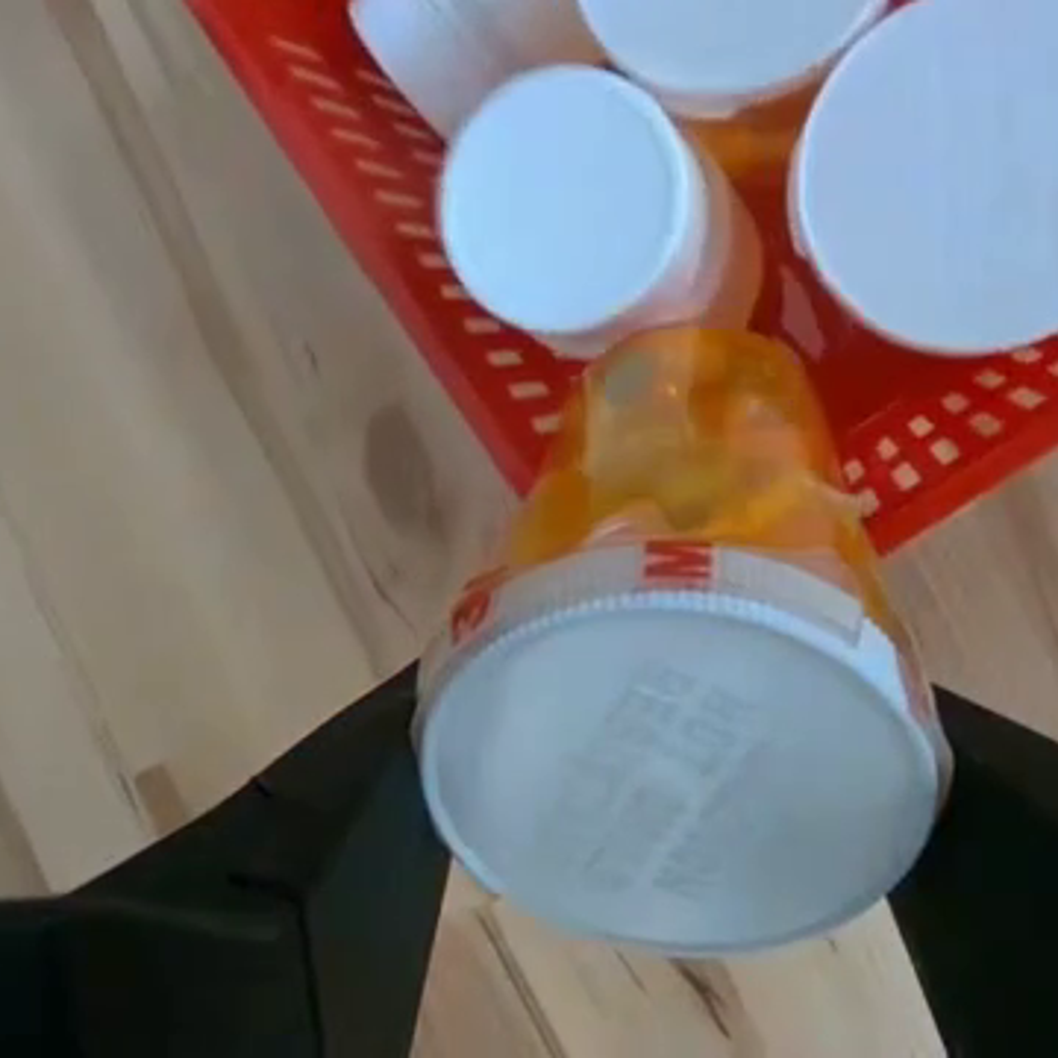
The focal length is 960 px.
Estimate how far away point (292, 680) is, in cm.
23.8
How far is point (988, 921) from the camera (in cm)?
7.6
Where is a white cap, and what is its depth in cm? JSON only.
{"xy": [985, 157], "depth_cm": 11.9}
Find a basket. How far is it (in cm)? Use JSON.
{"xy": [947, 424], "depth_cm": 13.9}
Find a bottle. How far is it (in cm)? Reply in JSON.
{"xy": [601, 236], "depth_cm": 13.1}
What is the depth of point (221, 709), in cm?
24.6
